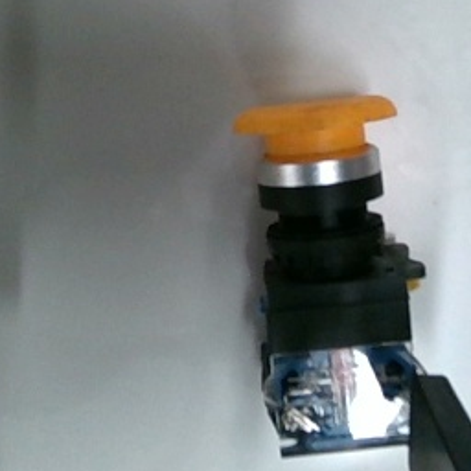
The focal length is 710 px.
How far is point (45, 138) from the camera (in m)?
0.189
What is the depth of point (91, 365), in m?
0.192
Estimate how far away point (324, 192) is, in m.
0.161
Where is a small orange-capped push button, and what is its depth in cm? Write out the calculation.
Pixel: (306, 129)
Opposite edges: (313, 102), (319, 159)
Span in the image = sqrt((319 - 313)**2 + (159 - 102)**2) = 57 px
Real span ~ 1.3 cm
Depth = focal length * real span / span in the image = 710 * 1.3 / 57 = 16.2 cm
